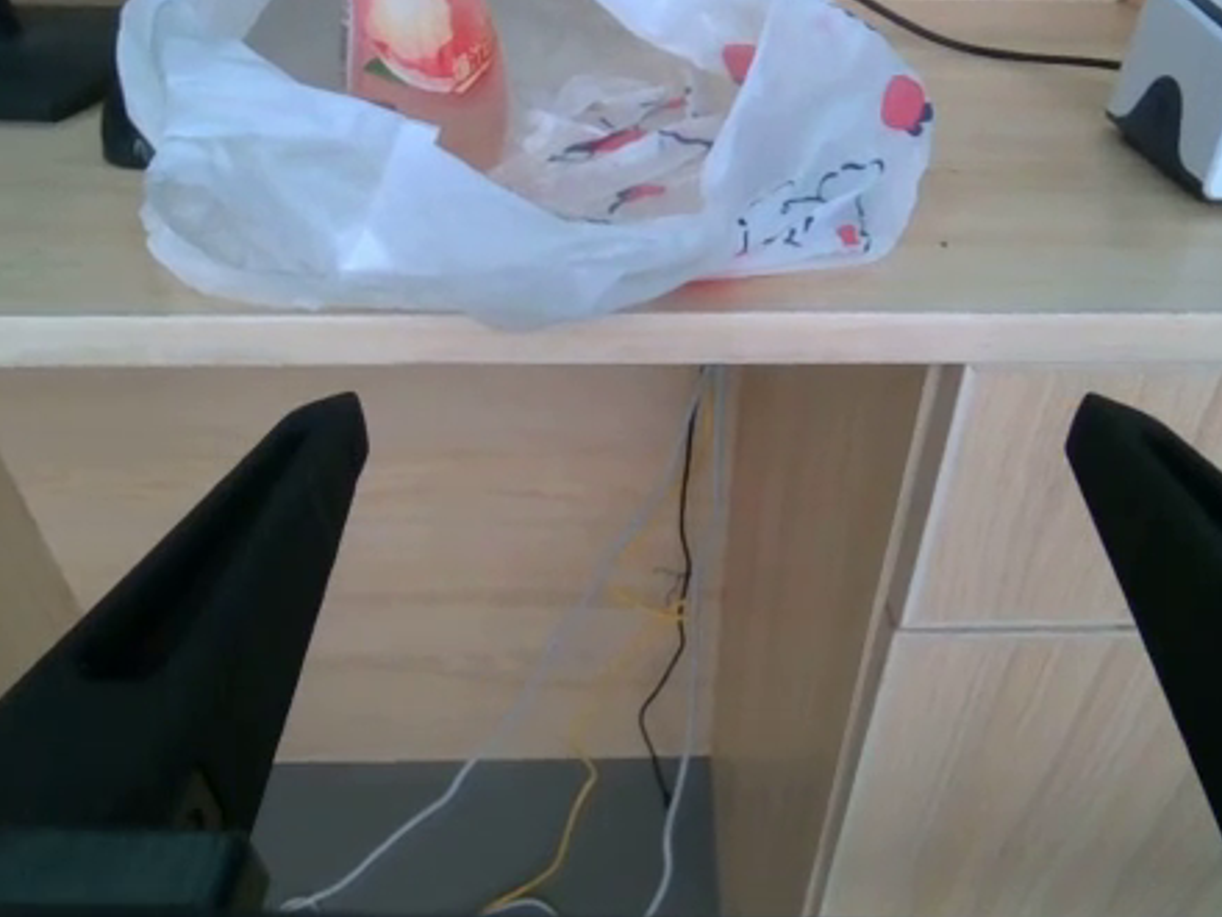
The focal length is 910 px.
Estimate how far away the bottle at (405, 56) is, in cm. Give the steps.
True span ~ 5.9 cm
Edge pixels: (349, 60), (499, 51)
Span in the image = sqrt((499 - 349)**2 + (60 - 51)**2) = 150 px
Depth = focal length * true span / span in the image = 910 * 5.9 / 150 = 35.8 cm
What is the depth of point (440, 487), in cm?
92.6
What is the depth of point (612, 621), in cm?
103.4
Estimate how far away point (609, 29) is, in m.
0.45
